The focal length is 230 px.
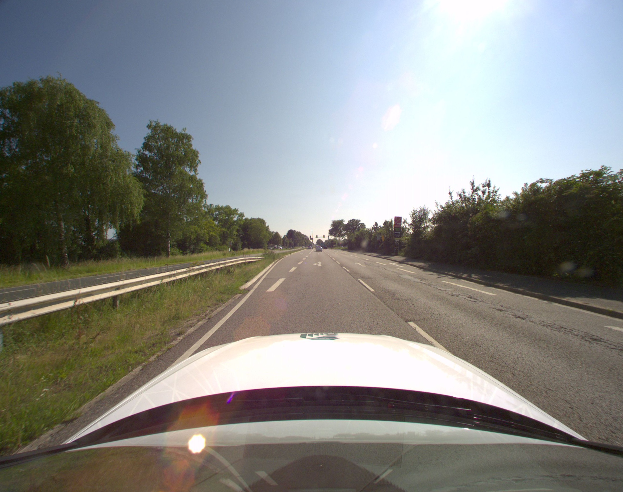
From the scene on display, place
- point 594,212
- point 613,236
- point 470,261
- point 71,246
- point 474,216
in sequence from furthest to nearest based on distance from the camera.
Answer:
point 71,246
point 470,261
point 474,216
point 594,212
point 613,236

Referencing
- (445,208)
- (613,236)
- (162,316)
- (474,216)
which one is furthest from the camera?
(445,208)

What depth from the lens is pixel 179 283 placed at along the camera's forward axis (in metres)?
7.60

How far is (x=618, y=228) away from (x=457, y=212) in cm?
981

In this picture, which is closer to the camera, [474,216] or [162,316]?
[162,316]

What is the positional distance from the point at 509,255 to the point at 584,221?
3595mm

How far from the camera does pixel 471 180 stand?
16.4m

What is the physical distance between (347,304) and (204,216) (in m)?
31.0

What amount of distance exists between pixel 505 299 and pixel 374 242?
41.4 m

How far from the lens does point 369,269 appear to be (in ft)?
49.7

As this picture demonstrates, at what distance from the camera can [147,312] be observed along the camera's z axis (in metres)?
5.36

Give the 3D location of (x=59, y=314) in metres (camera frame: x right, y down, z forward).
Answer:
(-4.37, 1.18, 3.96)

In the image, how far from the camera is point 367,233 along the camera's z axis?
189ft

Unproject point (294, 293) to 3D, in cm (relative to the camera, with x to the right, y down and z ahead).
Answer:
(-72, 164, 785)

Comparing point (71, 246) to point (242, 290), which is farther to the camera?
point (71, 246)

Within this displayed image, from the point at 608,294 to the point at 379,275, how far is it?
24.3 feet

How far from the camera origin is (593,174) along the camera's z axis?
9639 millimetres

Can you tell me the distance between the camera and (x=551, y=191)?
33.5ft

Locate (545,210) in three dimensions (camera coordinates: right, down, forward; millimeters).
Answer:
(9799, -1438, 9971)

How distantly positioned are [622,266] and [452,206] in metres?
10.5

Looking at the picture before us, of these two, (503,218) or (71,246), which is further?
(71,246)

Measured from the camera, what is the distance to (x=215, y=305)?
22.4 ft

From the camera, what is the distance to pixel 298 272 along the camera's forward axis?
45.2ft
